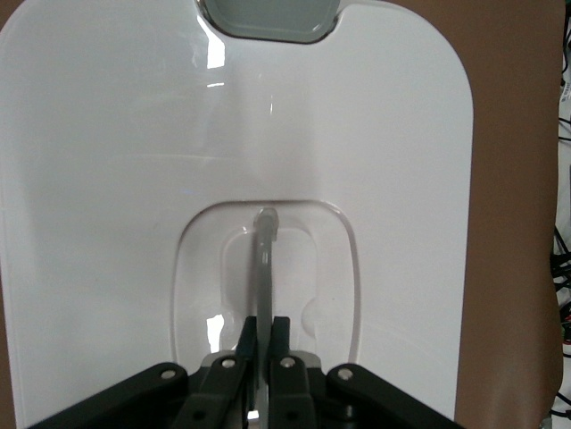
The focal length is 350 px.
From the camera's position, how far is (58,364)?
0.158 meters

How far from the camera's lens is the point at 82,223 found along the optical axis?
156 millimetres

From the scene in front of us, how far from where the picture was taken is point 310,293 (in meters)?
0.175

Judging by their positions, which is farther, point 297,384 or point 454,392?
point 454,392

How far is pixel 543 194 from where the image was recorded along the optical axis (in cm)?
50.0

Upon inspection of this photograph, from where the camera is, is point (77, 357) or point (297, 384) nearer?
point (297, 384)

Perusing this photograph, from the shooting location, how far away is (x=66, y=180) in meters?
0.150

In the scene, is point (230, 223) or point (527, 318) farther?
point (527, 318)

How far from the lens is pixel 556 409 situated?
546mm

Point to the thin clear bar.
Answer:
(263, 268)

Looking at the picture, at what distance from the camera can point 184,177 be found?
0.161 meters

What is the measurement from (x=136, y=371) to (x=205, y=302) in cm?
4.6

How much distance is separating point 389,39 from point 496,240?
43.3cm

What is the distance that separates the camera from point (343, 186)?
0.565 ft

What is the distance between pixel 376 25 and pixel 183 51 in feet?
0.288

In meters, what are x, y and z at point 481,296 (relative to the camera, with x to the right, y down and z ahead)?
(0.280, 0.113, 0.498)

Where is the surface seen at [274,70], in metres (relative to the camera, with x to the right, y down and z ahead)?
(-0.006, -0.068, 0.158)

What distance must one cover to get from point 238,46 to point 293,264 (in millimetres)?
104
